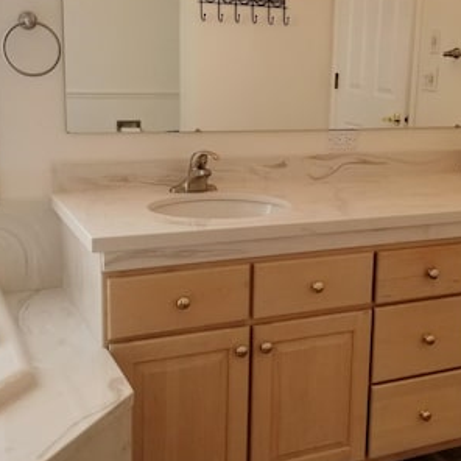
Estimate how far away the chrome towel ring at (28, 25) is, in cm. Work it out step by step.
Opposite edges: (7, 28), (57, 67)
Real size ≈ 17.6 cm
Size in pixels = √((57 - 7)² + (67 - 28)²) = 63 px
Focal length ≈ 760 px
Depth = focal length × real size / size in pixels = 760 × 17.6 / 63 = 212.3 cm
